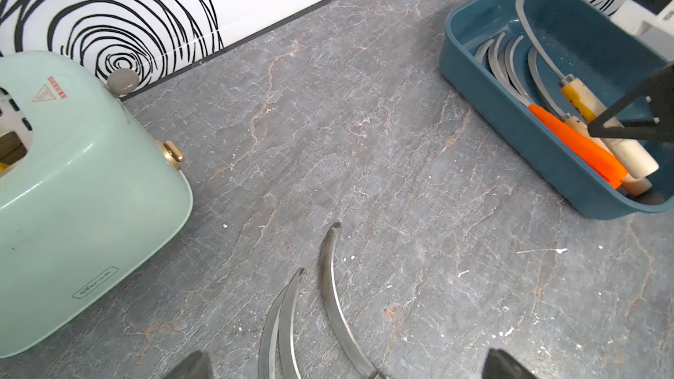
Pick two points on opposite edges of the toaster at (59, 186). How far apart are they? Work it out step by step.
Real size: about 23.1 cm
Edges: (59, 55), (59, 327)
Size in pixels = 327 - 55 = 272 px
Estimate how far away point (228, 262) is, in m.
0.339
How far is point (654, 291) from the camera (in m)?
0.362
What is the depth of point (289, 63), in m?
0.465
